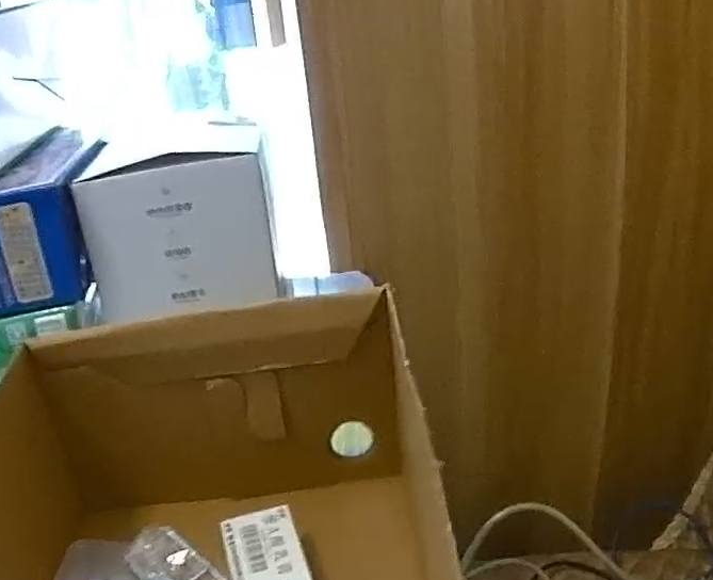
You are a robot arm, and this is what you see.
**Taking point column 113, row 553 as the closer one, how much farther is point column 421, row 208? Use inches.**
It's 14.0 inches farther away.

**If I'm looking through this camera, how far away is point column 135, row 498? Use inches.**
Approximately 18.7 inches.

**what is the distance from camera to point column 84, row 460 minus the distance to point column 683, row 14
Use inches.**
My estimate is -9.6 inches.

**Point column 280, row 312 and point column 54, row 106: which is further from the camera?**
The more distant is point column 54, row 106.

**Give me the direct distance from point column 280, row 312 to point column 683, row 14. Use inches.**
Estimated: 21.0 inches.

